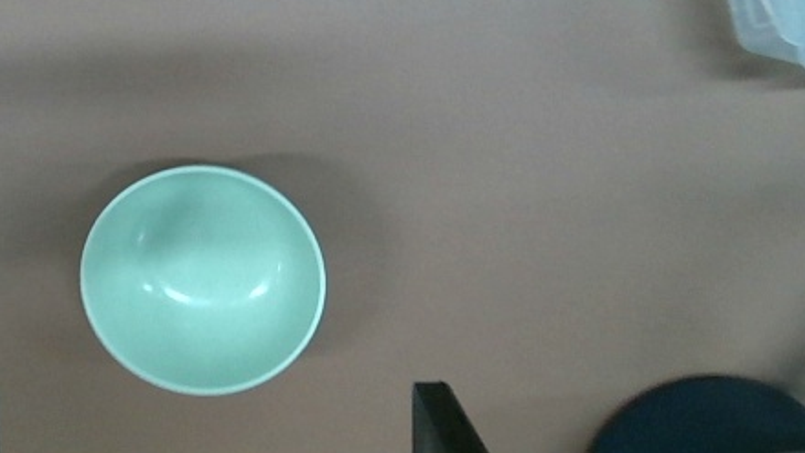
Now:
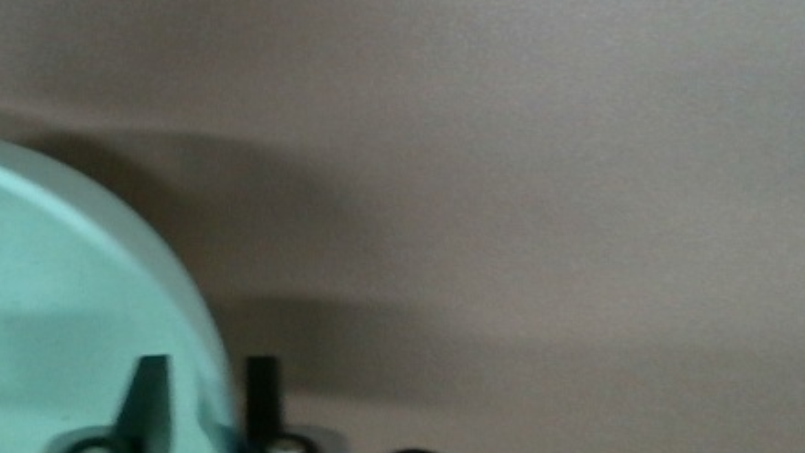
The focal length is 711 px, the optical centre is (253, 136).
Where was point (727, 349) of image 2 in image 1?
[507, 204]
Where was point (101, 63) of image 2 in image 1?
[239, 130]
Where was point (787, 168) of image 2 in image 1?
[510, 128]
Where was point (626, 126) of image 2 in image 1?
[446, 122]
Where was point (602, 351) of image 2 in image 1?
[458, 214]
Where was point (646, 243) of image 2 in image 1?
[465, 166]
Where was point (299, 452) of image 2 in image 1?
on the gripper
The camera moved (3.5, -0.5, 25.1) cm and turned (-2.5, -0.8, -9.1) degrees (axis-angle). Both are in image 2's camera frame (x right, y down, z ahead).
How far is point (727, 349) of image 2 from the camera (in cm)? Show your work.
Match in image 1: (507, 204)
Lens distortion: small
With the camera's turn undone = (507, 204) rotated by (2.5, 0.8, 9.1) degrees = (506, 213)
Parallax in x = 506 − 727 = -221 px
Pixels from centre = 506 − 253 = 253 px
Depth = (focal length × move right − pixels from centre × move ahead) / parallax = (711 × 3.5 − 253 × 25.1) / (-221) = (2488.5 − 6350.3) / (-221) = -3861.8 / (-221) = 17.5 cm
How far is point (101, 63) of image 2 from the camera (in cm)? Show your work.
Match in image 1: (239, 130)
Lens distortion: small
With the camera's turn undone = (239, 130) rotated by (2.5, 0.8, 9.1) degrees = (252, 98)
Parallax in x = 252 − 101 = 151 px
Pixels from centre = 252 − 253 = -1 px
Depth = (focal length × move right − pixels from centre × move ahead) / parallax = (711 × 3.5 − (-1) × 25.1) / 151 = (2488.5 − (-25.1)) / 151 = 2513.6 / 151 = 16.6 cm
